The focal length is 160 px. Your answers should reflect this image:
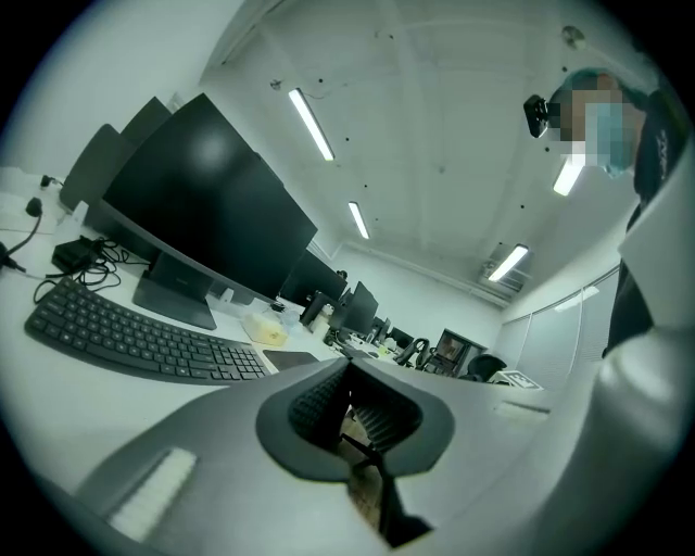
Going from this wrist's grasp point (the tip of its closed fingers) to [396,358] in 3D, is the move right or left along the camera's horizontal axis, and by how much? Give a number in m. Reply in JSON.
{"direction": "right", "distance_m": 0.579}

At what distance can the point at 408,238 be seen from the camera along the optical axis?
4151 mm

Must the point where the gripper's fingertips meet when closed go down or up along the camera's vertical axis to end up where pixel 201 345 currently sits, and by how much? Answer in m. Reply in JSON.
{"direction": "down", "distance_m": 0.076}

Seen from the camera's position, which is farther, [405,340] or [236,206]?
[405,340]

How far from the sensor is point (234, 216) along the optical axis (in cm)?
34.4

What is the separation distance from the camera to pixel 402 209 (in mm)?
3368

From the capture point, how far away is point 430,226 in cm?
338.0

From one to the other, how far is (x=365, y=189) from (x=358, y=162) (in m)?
0.668

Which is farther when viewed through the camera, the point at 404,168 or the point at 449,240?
the point at 449,240

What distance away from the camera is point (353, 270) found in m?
4.823

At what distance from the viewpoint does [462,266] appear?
13.038 ft

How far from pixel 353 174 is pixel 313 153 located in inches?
38.37

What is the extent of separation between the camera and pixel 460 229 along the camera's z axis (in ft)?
9.768

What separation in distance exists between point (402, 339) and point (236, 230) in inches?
153.08

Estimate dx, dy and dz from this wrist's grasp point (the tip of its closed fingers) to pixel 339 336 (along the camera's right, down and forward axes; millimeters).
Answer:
(-63, 372, 1023)

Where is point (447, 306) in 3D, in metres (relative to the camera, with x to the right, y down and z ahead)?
(2.583, 0.767, 3.773)

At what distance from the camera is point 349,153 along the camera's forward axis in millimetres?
2691

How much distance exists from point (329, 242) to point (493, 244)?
13.715ft

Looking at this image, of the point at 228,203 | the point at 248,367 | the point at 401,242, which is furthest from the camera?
the point at 401,242

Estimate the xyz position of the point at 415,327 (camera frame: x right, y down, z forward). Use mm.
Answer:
(1698, 1258, 3800)

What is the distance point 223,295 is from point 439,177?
3198 mm

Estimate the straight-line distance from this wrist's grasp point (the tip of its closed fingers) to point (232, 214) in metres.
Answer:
0.422

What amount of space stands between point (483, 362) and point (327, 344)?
902mm

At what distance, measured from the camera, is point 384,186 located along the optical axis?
3.042 m

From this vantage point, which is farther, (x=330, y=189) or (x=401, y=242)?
(x=401, y=242)

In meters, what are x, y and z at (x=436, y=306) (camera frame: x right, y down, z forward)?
(2.280, 0.768, 3.861)

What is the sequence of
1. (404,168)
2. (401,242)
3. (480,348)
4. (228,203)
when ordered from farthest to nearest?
(401,242)
(480,348)
(404,168)
(228,203)
